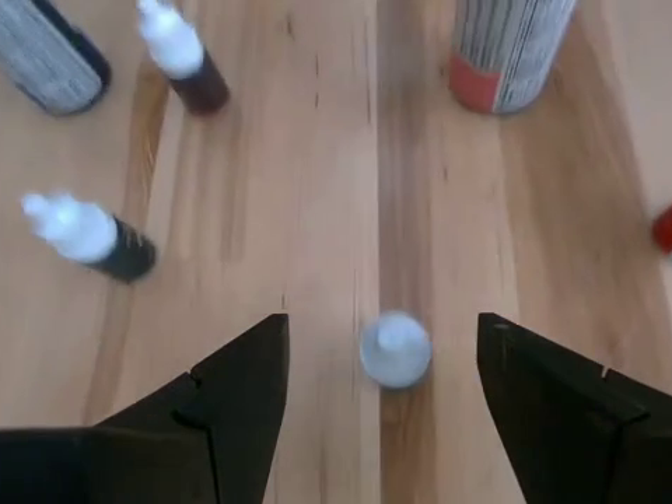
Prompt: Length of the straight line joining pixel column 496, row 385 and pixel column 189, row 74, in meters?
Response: roughly 0.147 m

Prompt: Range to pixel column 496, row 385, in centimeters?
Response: roughly 9.2 cm

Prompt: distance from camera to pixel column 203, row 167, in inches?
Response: roughly 7.2 in

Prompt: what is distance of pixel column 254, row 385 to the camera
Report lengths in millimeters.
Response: roughly 77 mm

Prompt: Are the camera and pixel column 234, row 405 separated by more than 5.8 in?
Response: no

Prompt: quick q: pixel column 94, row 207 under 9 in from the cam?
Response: yes

